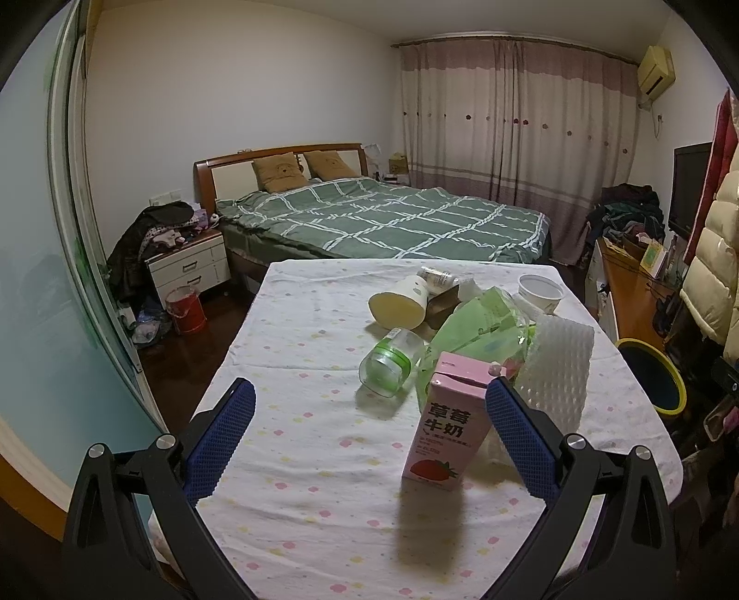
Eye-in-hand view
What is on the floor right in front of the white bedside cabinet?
A red bucket is on the floor in front of the white bedside cabinet.
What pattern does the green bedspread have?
Crisscrossing white lines
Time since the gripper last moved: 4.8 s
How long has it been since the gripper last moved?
4.8 s
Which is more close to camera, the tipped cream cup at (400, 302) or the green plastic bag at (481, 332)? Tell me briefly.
The green plastic bag, by the look of it.
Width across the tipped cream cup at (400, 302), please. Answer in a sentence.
My estimate is 9.1 cm.
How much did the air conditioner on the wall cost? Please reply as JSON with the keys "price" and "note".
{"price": null, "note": "The photo can't show what the air conditioner cost."}
